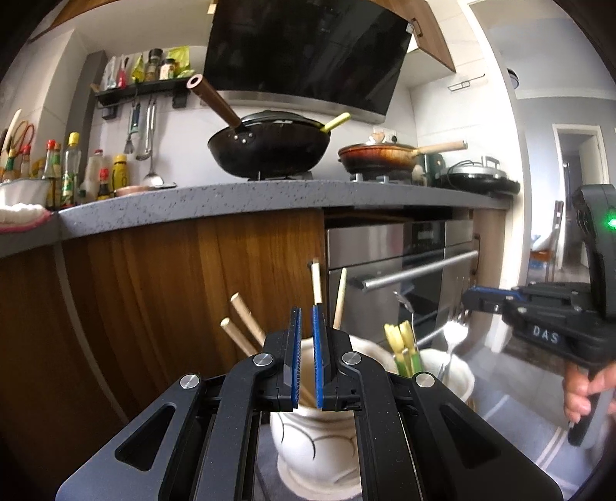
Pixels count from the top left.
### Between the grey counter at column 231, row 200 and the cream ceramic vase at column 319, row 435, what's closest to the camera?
Looks like the cream ceramic vase.

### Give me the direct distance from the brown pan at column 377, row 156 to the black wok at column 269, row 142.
About 0.403 m.

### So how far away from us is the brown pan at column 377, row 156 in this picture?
Somewhere near 0.736 m.

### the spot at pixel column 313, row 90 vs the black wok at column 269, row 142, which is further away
The spot at pixel column 313, row 90 is further.

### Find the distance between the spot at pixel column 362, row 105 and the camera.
Close to 0.968 m.

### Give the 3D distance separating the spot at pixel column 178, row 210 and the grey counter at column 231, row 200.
Looks like 0.077 m.

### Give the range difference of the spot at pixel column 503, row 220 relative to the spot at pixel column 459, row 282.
Approximately 0.156 m.

